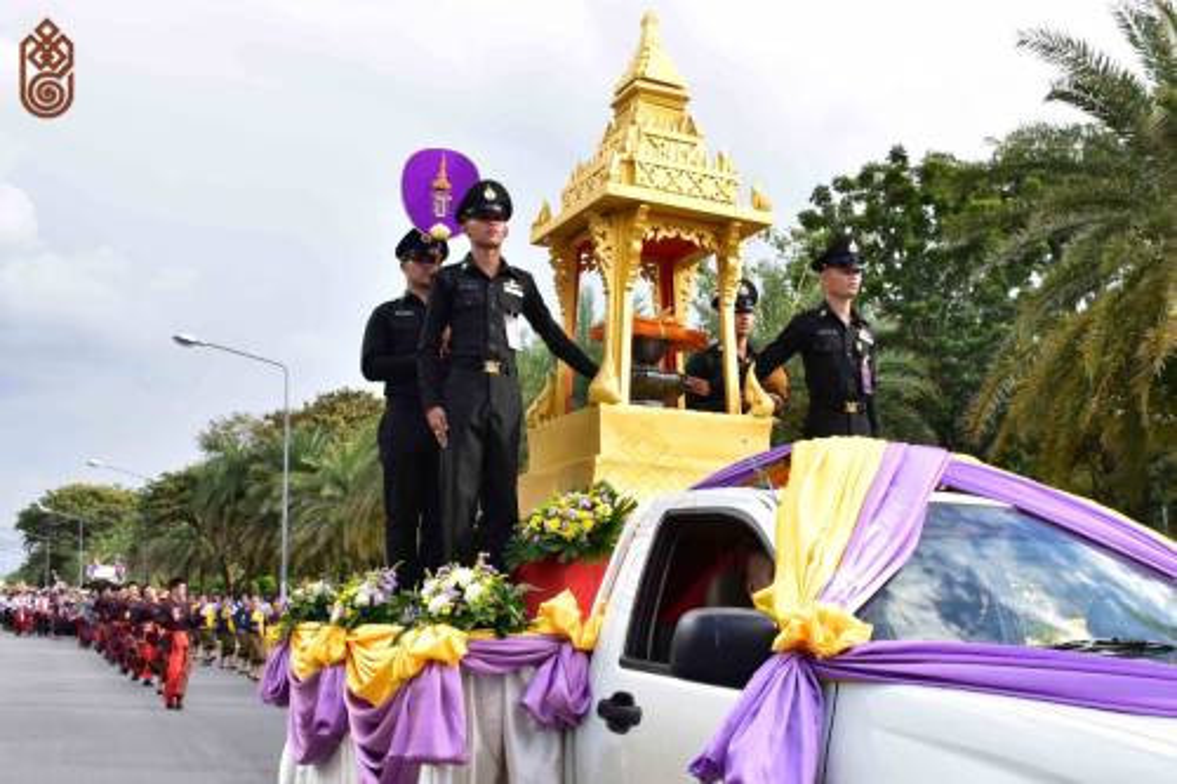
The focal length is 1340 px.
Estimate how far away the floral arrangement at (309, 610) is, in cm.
683.2
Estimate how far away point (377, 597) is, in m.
5.891
